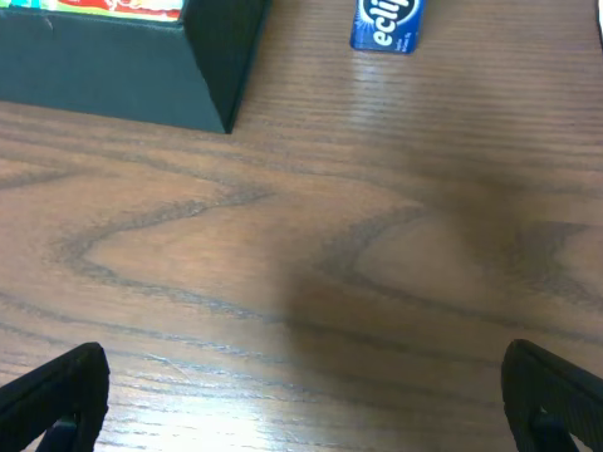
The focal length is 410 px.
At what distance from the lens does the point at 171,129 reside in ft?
0.76

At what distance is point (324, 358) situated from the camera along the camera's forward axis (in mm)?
187

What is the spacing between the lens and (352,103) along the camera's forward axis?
0.23m

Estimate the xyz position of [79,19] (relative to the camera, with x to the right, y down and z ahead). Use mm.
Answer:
(-91, -85, 165)

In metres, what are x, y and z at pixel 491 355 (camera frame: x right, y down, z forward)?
(0.086, 0.058, 0.183)

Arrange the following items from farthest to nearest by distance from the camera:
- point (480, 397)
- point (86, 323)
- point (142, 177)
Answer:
point (142, 177)
point (86, 323)
point (480, 397)

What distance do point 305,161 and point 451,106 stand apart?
8.8 cm

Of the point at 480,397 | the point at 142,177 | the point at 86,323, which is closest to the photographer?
the point at 480,397

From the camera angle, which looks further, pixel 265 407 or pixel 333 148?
pixel 333 148

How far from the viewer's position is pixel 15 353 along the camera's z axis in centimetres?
19.5

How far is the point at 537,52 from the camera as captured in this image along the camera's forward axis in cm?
23.7

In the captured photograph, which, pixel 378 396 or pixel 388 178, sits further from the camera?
pixel 388 178

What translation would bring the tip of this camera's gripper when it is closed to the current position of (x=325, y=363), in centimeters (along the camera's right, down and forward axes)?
(1.2, 2.8, 9.1)

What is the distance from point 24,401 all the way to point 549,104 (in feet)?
0.85

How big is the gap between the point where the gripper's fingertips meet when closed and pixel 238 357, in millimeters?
102

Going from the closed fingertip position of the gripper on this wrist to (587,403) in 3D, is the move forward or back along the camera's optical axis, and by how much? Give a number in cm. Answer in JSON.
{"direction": "back", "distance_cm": 2.9}

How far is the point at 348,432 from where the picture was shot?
0.577 ft

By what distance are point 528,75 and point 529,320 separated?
0.14 m

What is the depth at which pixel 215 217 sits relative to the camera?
0.697 feet

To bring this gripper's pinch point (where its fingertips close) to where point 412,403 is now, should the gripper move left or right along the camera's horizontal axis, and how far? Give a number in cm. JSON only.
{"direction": "right", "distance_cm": 4.9}

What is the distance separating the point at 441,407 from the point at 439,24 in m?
0.21

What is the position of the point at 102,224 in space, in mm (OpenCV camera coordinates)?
(-106, -1, 215)

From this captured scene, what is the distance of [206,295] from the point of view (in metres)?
0.20

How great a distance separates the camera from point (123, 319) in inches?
7.79

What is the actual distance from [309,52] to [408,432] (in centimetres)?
21.0

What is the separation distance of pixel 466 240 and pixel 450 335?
47 mm
